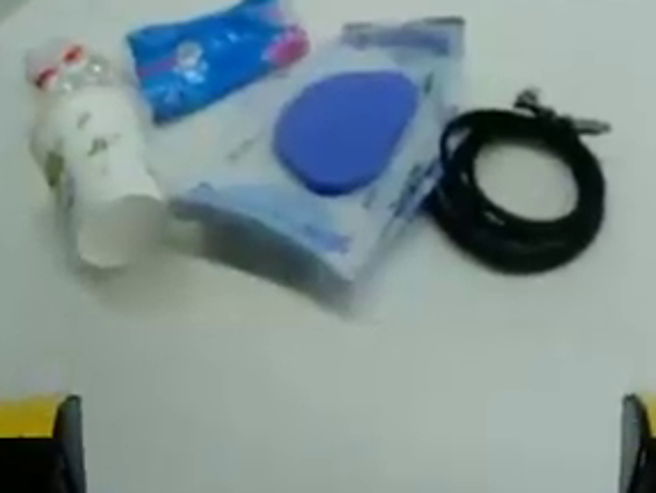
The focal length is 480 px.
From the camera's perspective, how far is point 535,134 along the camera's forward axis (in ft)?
0.86

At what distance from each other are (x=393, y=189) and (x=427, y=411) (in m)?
0.11

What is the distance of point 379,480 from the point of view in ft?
0.56

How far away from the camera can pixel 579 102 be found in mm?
290

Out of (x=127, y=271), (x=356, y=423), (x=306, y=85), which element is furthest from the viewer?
(x=306, y=85)

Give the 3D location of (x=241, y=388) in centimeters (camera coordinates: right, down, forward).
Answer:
(-3.6, 6.1, 19.9)

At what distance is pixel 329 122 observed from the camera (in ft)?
0.91

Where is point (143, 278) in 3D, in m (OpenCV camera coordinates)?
(-0.095, 0.018, 0.238)

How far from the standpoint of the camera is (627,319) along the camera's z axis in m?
0.20

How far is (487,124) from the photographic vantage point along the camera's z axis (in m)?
0.26

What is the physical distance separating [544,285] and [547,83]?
6.67 inches

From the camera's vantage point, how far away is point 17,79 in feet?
1.28

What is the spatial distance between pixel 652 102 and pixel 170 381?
1.165ft

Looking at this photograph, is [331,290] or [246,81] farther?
[246,81]

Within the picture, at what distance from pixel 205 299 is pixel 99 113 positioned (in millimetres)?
112

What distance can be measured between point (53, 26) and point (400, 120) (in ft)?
1.45

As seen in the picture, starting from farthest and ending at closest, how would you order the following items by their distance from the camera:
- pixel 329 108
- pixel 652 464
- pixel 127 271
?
pixel 329 108, pixel 127 271, pixel 652 464

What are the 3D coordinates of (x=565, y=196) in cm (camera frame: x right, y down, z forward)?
(13.0, -2.5, 24.4)

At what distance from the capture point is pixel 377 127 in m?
0.27

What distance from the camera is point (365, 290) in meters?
0.22

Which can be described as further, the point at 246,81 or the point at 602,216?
the point at 246,81

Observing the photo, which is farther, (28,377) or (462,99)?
(462,99)

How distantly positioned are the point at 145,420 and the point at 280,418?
0.06 m
